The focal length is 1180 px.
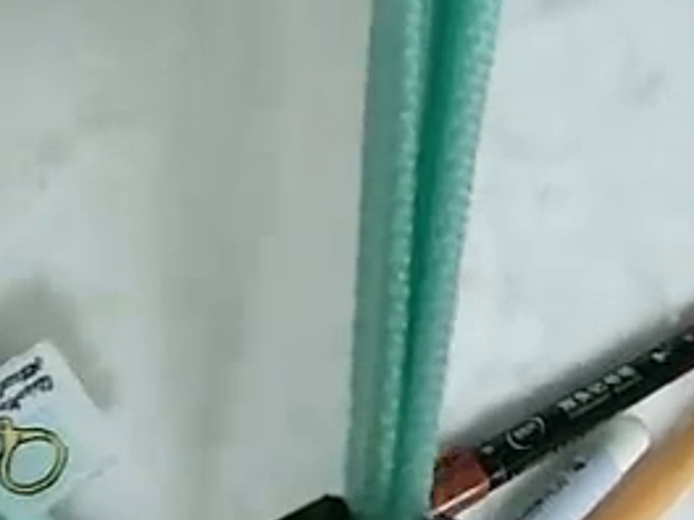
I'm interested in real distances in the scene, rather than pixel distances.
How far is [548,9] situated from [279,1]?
0.069 metres

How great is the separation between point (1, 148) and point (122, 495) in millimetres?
71

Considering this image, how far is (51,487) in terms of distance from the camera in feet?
0.759

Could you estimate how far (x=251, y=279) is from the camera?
248 mm

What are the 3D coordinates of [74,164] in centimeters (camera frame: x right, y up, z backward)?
(-5.1, 1.8, -23.0)

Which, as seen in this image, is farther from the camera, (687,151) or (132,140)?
(687,151)

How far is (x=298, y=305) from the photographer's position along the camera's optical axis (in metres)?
0.254

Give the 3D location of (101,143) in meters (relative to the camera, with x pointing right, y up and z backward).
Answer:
(-0.046, 0.022, -0.233)

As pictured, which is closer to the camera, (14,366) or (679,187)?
(14,366)

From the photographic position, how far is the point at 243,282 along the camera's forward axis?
24.8cm

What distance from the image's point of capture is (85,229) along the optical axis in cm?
23.2

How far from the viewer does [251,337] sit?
0.249 m

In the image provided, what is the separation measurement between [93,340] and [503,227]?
9.9 centimetres

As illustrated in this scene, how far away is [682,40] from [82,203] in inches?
6.21

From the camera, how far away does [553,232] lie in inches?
11.21

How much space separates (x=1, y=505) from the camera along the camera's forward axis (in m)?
0.227

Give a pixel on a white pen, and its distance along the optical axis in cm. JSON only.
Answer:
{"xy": [558, 495], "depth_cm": 28.5}

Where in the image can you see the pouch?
(427,127)
